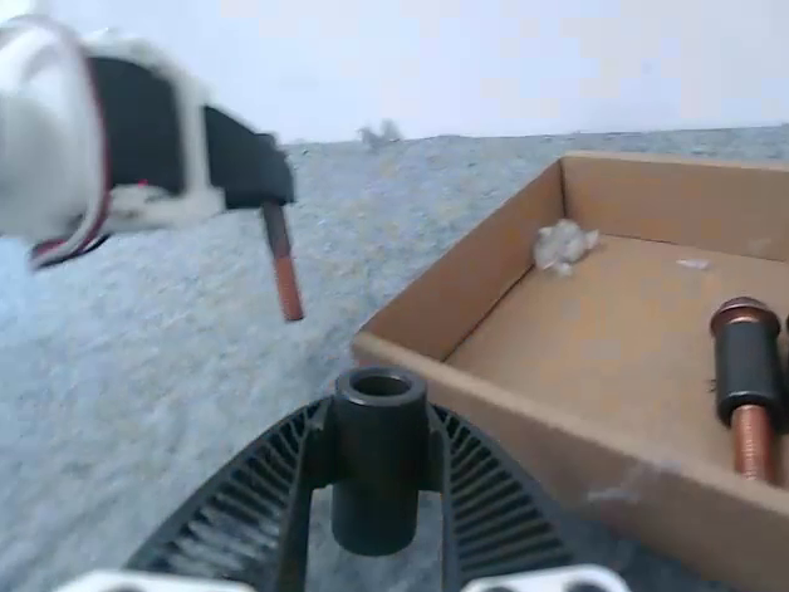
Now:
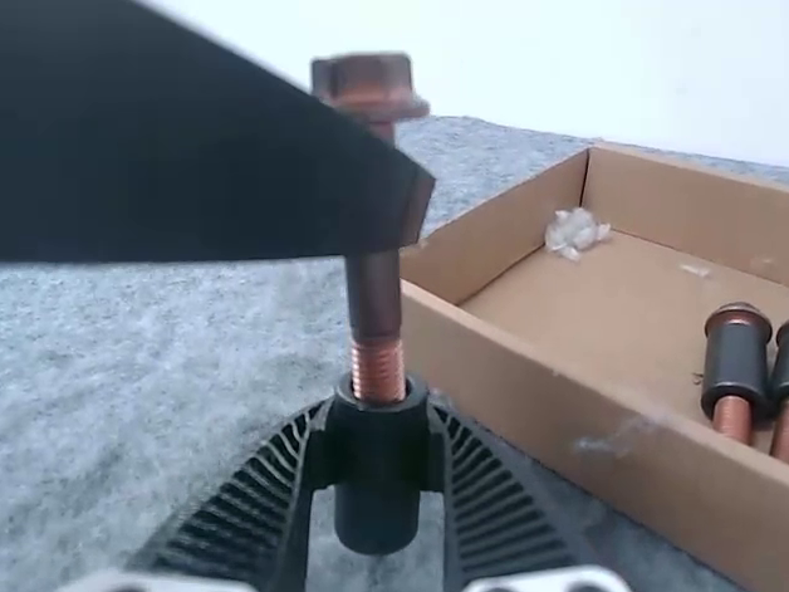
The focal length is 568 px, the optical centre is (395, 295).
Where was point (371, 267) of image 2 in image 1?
moved
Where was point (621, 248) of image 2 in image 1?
[614, 252]
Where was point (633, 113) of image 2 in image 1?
[607, 103]
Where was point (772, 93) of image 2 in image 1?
[742, 58]
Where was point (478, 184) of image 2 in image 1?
[463, 206]
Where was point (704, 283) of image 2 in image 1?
[703, 276]
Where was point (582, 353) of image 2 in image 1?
[588, 377]
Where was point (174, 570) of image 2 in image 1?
on the gripper
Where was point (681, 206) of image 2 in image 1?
[665, 202]
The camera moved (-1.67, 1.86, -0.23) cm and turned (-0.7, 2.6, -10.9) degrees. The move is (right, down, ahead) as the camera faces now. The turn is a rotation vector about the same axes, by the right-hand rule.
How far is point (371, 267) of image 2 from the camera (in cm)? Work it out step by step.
Same point in image 1: it moved, so can't triangulate
Estimated depth: about 10.2 cm
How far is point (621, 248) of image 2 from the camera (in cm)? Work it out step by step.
Same point in image 1: (614, 252)
Lens distortion: small
With the camera's turn undone = (614, 252) rotated by (0.7, -2.6, 10.9) degrees = (590, 285)
Parallax in y = 285 - 248 = 37 px
Pixels from centre = 285 - 295 = -10 px
Depth = (focal length * move down - pixels from centre * move ahead) / parallax = (568 * 1.86 - (-10) * (-0.23)) / 37 = (1056.48 - 2.3) / 37 = 1054.18 / 37 = 28.5 cm
